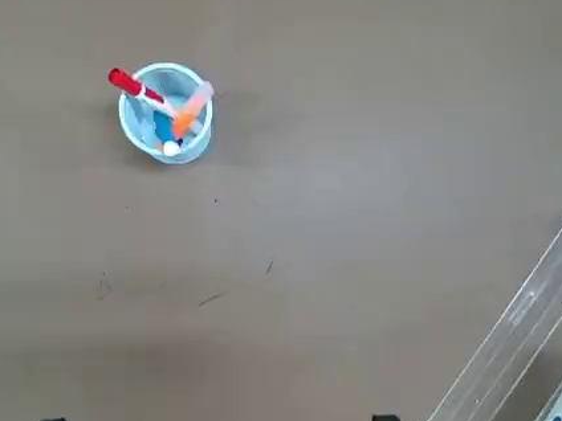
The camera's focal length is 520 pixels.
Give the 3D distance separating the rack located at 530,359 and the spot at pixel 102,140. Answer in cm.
56.6 centimeters
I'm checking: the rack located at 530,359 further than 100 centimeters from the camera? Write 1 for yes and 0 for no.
0
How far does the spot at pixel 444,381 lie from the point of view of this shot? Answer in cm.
60.6 centimeters
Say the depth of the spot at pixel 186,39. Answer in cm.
60.0 centimeters
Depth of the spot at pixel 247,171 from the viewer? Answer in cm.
59.9 centimeters
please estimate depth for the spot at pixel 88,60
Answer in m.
0.591 meters
